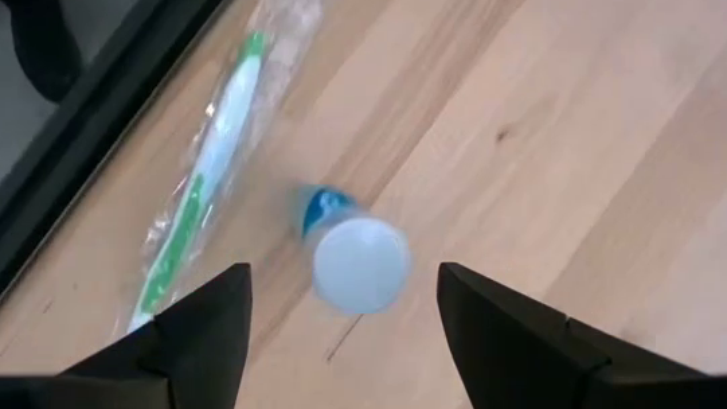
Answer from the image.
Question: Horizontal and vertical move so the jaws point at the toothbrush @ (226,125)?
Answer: 1.7 in to the left, 1.0 in up

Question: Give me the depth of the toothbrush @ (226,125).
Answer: 6.9 in

